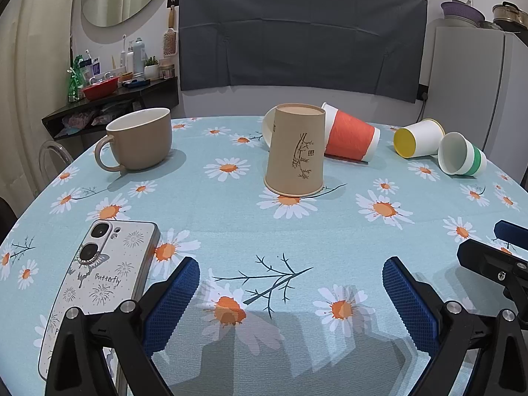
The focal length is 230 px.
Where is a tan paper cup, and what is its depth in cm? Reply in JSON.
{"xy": [295, 160], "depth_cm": 22.1}
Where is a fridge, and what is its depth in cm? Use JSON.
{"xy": [468, 81], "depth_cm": 66.4}
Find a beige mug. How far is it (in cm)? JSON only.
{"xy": [139, 138], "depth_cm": 23.2}
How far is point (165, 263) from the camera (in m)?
0.153
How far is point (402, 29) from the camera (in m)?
0.779
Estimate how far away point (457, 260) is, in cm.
17.1
